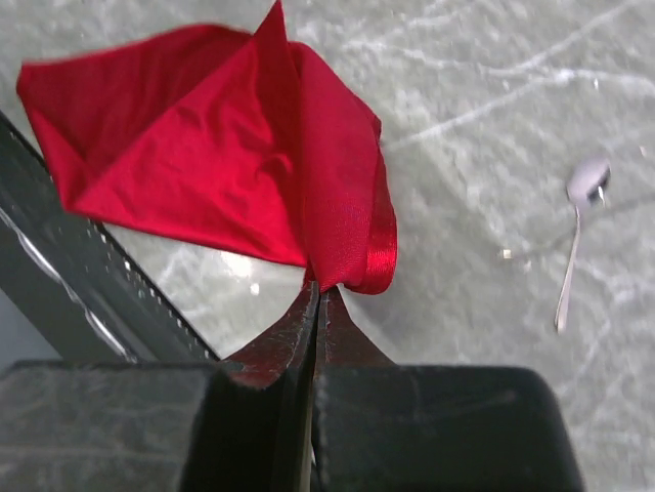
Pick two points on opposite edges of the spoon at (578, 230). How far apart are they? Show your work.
Actual size: about 16.3 cm
Edge pixels: (559, 331), (592, 158)
Size in the image = sqrt((592 - 559)^2 + (331 - 158)^2) = 176 px
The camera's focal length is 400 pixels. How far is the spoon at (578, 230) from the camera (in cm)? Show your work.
Distance = focal length * actual size / size in the image = 400 * 16.3 / 176 = 37.0 cm
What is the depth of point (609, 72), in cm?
38.0
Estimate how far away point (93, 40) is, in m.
0.421
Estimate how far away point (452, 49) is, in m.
0.392
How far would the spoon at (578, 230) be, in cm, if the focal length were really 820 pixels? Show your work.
Distance = focal length * actual size / size in the image = 820 * 16.3 / 176 = 75.9 cm
